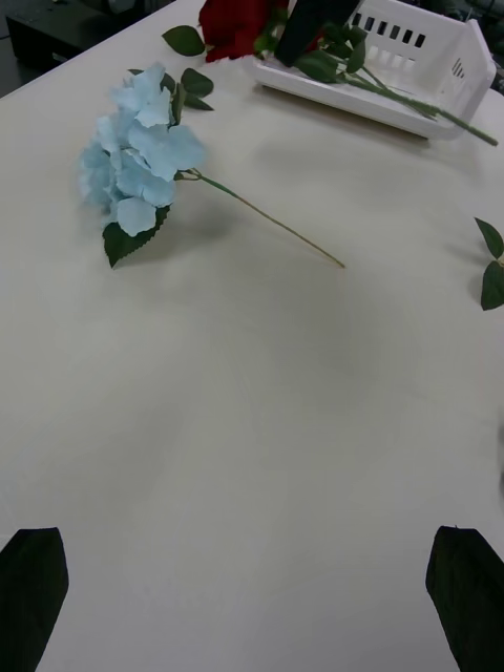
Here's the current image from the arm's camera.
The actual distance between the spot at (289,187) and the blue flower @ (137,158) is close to twenty-three centimetres.
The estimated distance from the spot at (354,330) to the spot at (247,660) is twenty-seven centimetres.
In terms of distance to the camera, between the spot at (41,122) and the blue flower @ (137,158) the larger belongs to the spot at (41,122).
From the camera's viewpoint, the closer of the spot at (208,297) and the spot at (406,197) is the spot at (208,297).
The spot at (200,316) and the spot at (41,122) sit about thirty-five centimetres from each other.
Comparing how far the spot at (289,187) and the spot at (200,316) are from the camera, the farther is the spot at (289,187).
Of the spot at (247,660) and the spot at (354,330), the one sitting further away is the spot at (354,330).
